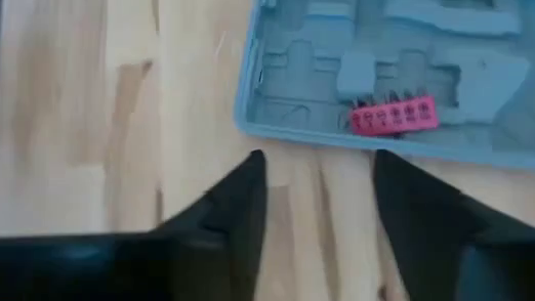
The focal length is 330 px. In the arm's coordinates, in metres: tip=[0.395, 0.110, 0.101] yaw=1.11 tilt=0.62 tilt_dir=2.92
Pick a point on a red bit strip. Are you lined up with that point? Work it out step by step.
Red bit strip: at (395, 117)
Where the gripper would land, going straight down: (338, 184)
Offset right in the picture ~ 0.035 m
Offset up in the picture ~ 0.038 m
Picture right, in the arm's axes = (cos(yaw), sin(yaw)) = (cos(1.11), sin(1.11)) = (0.445, 0.896)
Picture up, in the arm's axes = (-sin(yaw), cos(yaw)) = (-0.896, 0.445)
Move = offset right * picture right + offset up * picture up = 0.035 * (0.445, 0.896) + 0.038 * (-0.896, 0.445) = (-0.018, 0.048) m
Goal = tip + move = (0.395, 0.110) + (-0.018, 0.048) = (0.377, 0.158) m
Length of the move = sqrt((-0.018)**2 + 0.048**2) = 0.051 m
Lined up (within 0.02 m)? 0.051 >= 0.02, so no
